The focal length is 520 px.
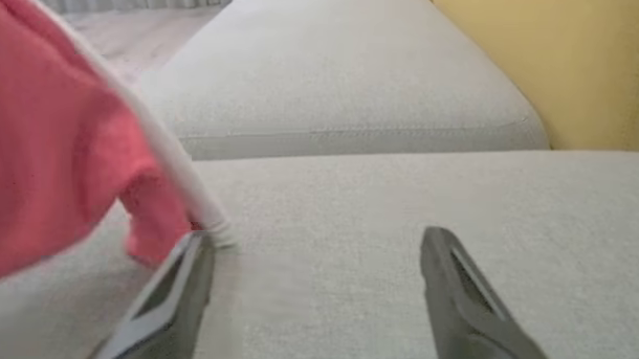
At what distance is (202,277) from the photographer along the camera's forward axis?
0.100m

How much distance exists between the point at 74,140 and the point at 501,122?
19.67 inches

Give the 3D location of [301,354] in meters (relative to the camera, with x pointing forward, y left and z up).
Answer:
(0.224, 0.008, -0.077)

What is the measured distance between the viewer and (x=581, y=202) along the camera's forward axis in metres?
0.344

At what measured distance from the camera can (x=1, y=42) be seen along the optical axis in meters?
0.193

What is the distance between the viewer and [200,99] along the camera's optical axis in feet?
2.131

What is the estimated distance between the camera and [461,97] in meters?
0.629

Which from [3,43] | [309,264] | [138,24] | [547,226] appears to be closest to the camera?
[3,43]

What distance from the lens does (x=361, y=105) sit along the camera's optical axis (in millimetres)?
613

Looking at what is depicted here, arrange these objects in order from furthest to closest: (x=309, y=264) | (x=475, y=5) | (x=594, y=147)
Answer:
1. (x=475, y=5)
2. (x=594, y=147)
3. (x=309, y=264)

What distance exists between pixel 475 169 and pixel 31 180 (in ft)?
0.993

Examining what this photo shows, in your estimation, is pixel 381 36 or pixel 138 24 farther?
pixel 138 24

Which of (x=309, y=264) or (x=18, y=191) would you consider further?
(x=309, y=264)

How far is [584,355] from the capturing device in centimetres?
22.2

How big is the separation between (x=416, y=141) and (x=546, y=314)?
356mm

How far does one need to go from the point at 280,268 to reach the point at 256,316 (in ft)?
0.127

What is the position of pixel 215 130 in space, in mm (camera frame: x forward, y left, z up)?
(603, 122, 57)

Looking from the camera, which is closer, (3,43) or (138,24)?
(3,43)

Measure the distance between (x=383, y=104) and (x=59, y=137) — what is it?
0.453m

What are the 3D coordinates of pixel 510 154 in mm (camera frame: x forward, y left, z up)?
(435, -159, 21)

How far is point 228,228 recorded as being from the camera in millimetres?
313

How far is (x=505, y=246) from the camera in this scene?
29.5 centimetres

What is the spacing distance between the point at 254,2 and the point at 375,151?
783 mm
